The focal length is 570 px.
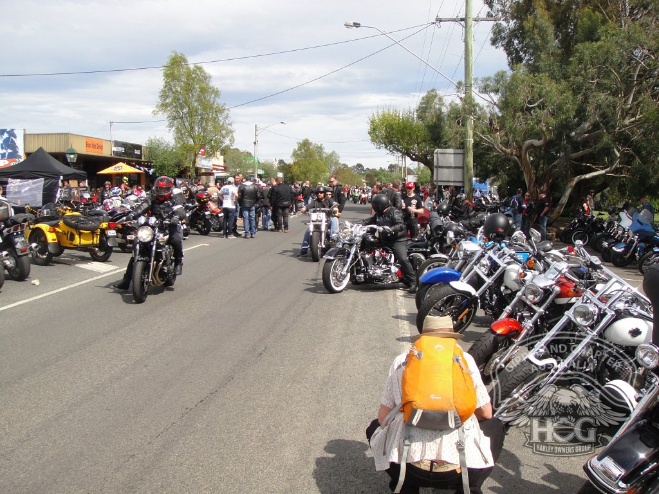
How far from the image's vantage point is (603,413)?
4.14 metres

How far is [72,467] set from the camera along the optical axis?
12.1 feet

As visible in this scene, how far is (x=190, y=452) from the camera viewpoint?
389 cm

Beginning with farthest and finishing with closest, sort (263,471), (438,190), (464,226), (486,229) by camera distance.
(438,190) → (464,226) → (486,229) → (263,471)

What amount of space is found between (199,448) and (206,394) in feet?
3.25

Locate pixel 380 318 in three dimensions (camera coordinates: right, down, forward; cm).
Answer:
(71, 99, 786)

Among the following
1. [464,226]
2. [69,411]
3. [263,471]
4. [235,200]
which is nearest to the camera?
[263,471]

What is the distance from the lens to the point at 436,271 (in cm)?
651

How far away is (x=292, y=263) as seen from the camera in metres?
12.9

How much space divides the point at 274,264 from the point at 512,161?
771 inches

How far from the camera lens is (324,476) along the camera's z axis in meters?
3.63

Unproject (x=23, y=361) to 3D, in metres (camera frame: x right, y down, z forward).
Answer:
(-3.08, 1.15, 5.73)

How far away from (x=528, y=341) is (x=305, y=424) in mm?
1907

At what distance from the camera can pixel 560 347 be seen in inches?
175

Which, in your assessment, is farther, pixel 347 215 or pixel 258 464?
pixel 347 215

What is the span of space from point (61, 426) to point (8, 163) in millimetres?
30098

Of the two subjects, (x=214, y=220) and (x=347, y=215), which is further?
(x=347, y=215)

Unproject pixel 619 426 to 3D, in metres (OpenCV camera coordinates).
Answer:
(2.05, 1.27, 4.04)

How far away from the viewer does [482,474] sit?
2.79m

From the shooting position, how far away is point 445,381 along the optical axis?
2650 millimetres

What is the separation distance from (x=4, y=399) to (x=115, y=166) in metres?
25.3

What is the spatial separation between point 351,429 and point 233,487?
1.11 m

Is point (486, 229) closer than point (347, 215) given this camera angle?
Yes
